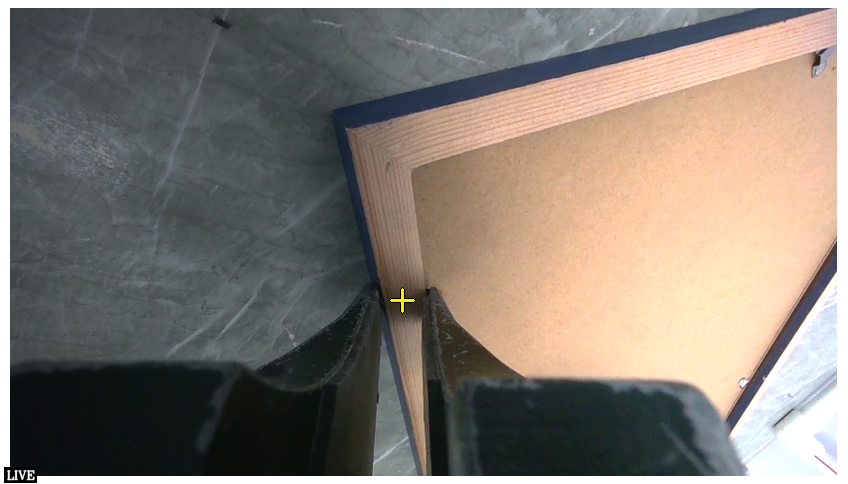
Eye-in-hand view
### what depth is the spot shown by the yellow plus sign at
14.6 centimeters

